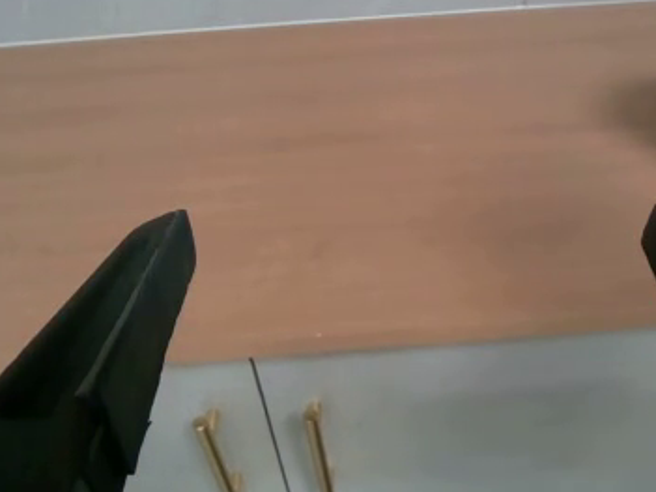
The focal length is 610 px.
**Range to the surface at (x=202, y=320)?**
43.3 centimetres

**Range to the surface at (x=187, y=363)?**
40.8 centimetres

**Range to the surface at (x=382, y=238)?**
48.5 centimetres

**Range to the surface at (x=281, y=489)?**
54.7 centimetres

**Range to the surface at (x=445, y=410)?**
46.7 centimetres

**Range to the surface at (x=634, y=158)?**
54.2 centimetres

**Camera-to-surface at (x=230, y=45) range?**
83.0 centimetres

